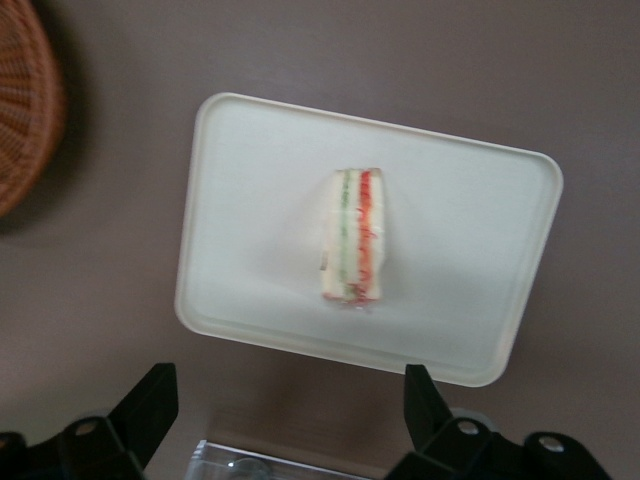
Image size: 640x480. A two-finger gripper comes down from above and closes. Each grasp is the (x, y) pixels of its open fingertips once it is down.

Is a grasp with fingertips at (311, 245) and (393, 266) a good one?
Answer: Yes

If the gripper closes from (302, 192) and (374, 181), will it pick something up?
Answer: No

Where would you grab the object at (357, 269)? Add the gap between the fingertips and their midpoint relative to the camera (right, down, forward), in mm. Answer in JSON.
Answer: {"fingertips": [[318, 238], [391, 243]], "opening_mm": 76, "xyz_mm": [34, -5, 408]}

